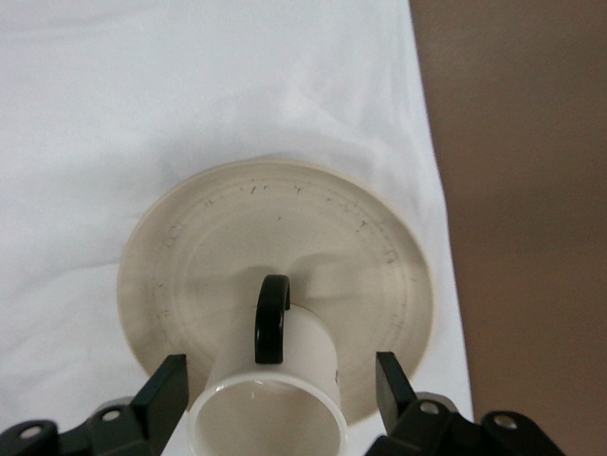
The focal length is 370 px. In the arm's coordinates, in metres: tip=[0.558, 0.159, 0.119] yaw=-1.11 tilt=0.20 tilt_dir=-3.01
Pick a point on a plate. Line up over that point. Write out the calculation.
Plate: at (241, 222)
Going straight down, the gripper lands at: (299, 263)
Gap right in the picture ≈ -0.041 m
Gap up in the picture ≈ 0.033 m
Picture right, in the arm's axes = (cos(yaw), sin(yaw)) = (cos(-1.11), sin(-1.11)) = (0.445, -0.896)
Picture up, in the arm's axes = (-sin(yaw), cos(yaw)) = (0.896, 0.445)
Move = gap right × picture right + gap up × picture up = -0.041 × (0.445, -0.896) + 0.033 × (0.896, 0.445) = (0.011, 0.051) m
Goal = tip + move = (0.558, 0.159) + (0.011, 0.051) = (0.569, 0.210) m
Length of the move = √(0.011² + 0.051²) = 0.052 m
Already lined up (within 0.02 m)? 0.052 ≥ 0.02, so no
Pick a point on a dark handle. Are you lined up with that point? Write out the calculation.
Dark handle: at (275, 294)
Going straight down, the gripper lands at: (299, 263)
Gap right in the picture ≈ -0.012 m
Gap up in the picture ≈ 0.001 m
Picture right, in the arm's axes = (cos(yaw), sin(yaw)) = (cos(-1.11), sin(-1.11)) = (0.445, -0.896)
Picture up, in the arm's axes = (-sin(yaw), cos(yaw)) = (0.896, 0.445)
Move = gap right × picture right + gap up × picture up = -0.012 × (0.445, -0.896) + 0.001 × (0.896, 0.445) = (-0.004, 0.011) m
Goal = tip + move = (0.558, 0.159) + (-0.004, 0.011) = (0.554, 0.170) m
Length of the move = √((-0.004)² + 0.011²) = 0.012 m
Lined up (within 0.02 m)? 0.012 < 0.02, so yes
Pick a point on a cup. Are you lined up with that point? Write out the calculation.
Cup: at (268, 401)
Going straight down, the gripper lands at: (299, 263)
Gap right in the picture ≈ -0.027 m
Gap up in the picture ≈ -0.114 m
Picture right, in the arm's axes = (cos(yaw), sin(yaw)) = (cos(-1.11), sin(-1.11)) = (0.445, -0.896)
Picture up, in the arm's axes = (-sin(yaw), cos(yaw)) = (0.896, 0.445)
Move = gap right × picture right + gap up × picture up = -0.027 × (0.445, -0.896) + (-0.114) × (0.896, 0.445) = (-0.114, -0.027) m
Goal = tip + move = (0.558, 0.159) + (-0.114, -0.027) = (0.444, 0.132) m
Length of the move = √((-0.114)² + (-0.027)²) = 0.117 m
Lined up (within 0.02 m)? 0.117 ≥ 0.02, so no
